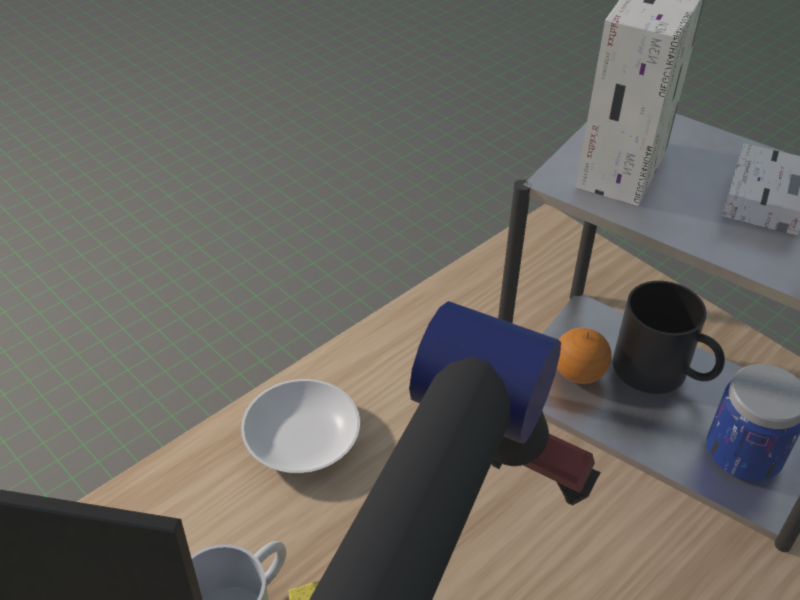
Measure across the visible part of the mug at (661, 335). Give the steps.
Actual size ~ 12.8 cm
Endpoints: (647, 282), (676, 388)
Size in pixels = sqrt((676 - 647)**2 + (388 - 282)**2) = 110 px
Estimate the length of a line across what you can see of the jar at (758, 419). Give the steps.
Actual size ~ 12.2 cm
Endpoints: (737, 476), (779, 368)
Size in pixels = sqrt((779 - 737)**2 + (476 - 368)**2) = 116 px
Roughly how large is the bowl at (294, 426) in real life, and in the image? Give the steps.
Actual size ~ 12.9 cm
Endpoints: (241, 426), (359, 426)
Size in pixels = 359 - 241 = 118 px
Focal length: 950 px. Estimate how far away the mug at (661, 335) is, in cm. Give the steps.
Distance from the camera = focal length * actual size / size in pixels = 950 * 12.8 / 110 = 110.5 cm
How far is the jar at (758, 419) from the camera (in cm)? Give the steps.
Distance from the camera = focal length * actual size / size in pixels = 950 * 12.2 / 116 = 99.9 cm
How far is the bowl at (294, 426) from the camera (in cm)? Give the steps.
Distance from the camera = focal length * actual size / size in pixels = 950 * 12.9 / 118 = 103.9 cm
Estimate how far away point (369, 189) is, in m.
2.392
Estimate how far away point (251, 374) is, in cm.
194.4
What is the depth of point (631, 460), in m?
1.029
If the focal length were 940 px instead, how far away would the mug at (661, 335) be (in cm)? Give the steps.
Distance from the camera = focal length * actual size / size in pixels = 940 * 12.8 / 110 = 109.4 cm
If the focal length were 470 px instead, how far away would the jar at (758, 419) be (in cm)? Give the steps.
Distance from the camera = focal length * actual size / size in pixels = 470 * 12.2 / 116 = 49.4 cm
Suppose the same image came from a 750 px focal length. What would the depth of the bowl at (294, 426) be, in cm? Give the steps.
Distance from the camera = focal length * actual size / size in pixels = 750 * 12.9 / 118 = 82.0 cm
